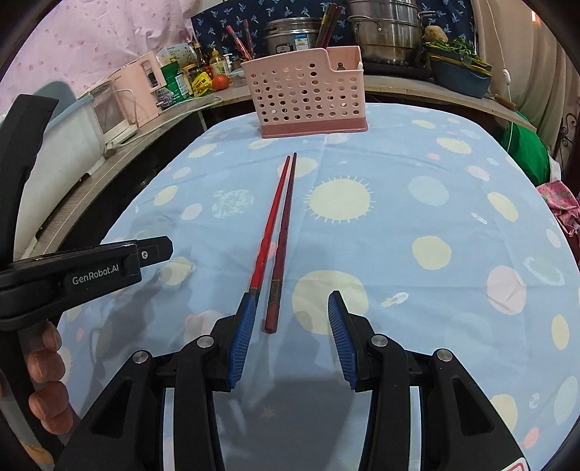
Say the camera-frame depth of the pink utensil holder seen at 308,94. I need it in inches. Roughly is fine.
11 in from the camera.
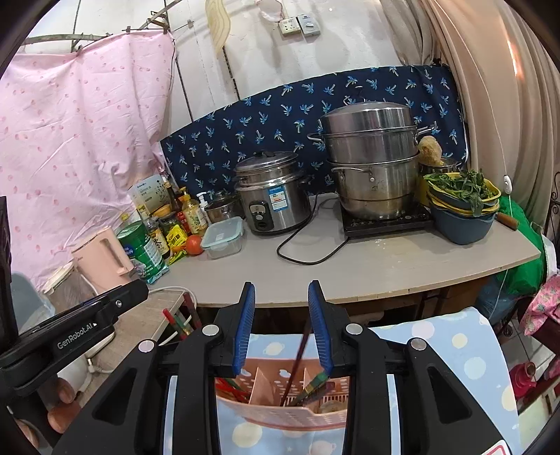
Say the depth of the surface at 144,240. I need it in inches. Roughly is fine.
25 in from the camera.
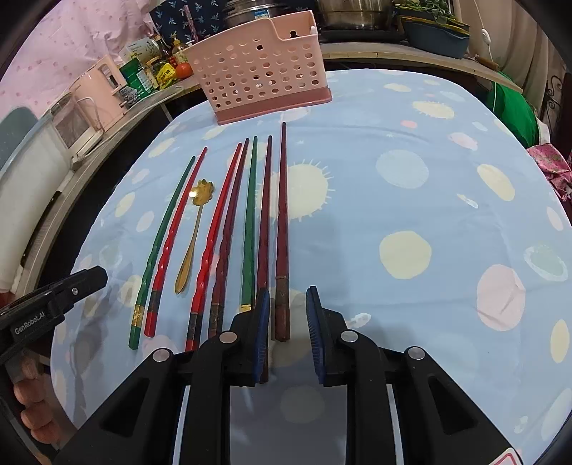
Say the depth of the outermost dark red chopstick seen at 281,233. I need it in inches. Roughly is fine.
6 in from the camera.
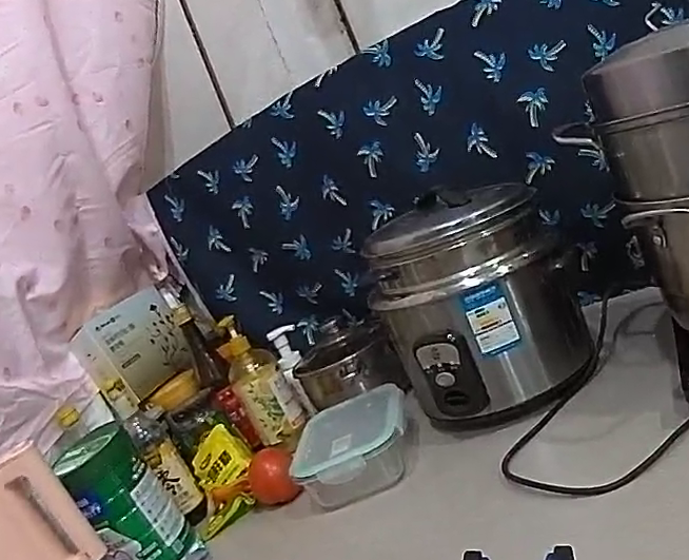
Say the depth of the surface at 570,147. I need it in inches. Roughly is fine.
35 in from the camera.
